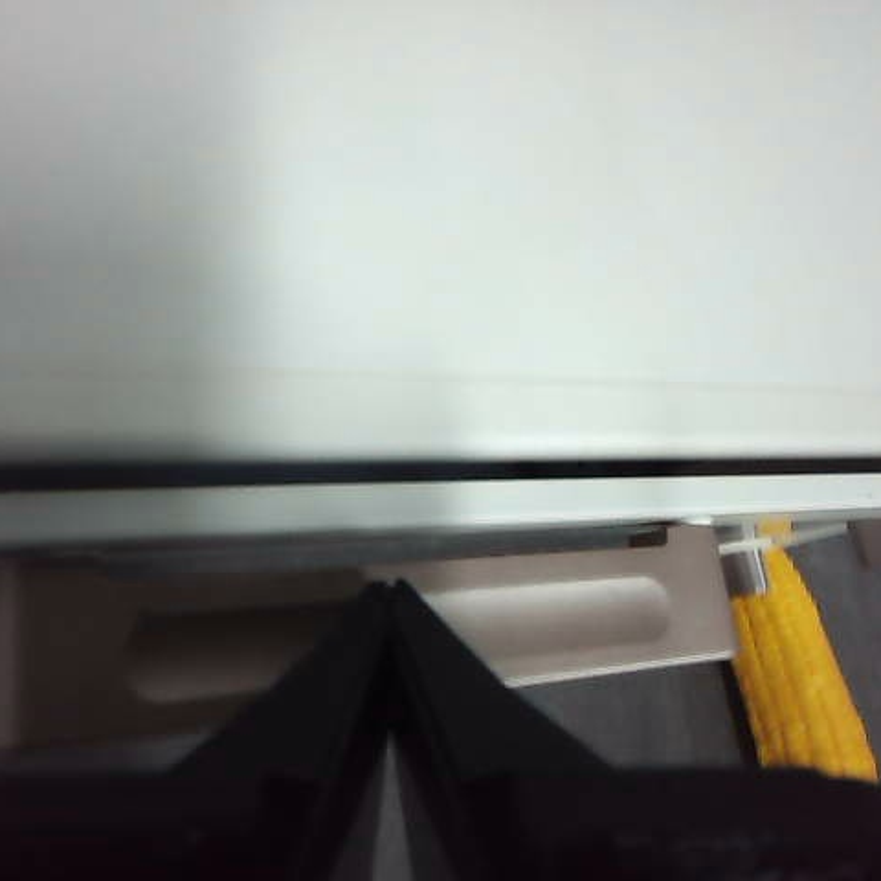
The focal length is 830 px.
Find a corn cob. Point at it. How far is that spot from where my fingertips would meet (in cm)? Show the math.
Where the fingertips would meet: at (393, 642), depth ~ 12.3 cm
Corn cob: at (799, 667), depth ~ 36.9 cm
Ahead = object depth - fingertip depth = 36.9 - 12.3 = 24.6 cm
Right of the fingertips ~ 18.0 cm
Down from the fingertips ~ 7.0 cm
Straight-line distance = sqrt(ahead**2 + right**2 + down**2) = sqrt(24.6**2 + 18.0**2 + 7.0**2) = 31.3 cm
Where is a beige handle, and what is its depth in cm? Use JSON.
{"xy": [267, 657], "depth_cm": 13.5}
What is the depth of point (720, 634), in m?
0.171
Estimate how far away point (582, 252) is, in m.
0.155
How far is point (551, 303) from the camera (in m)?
0.149
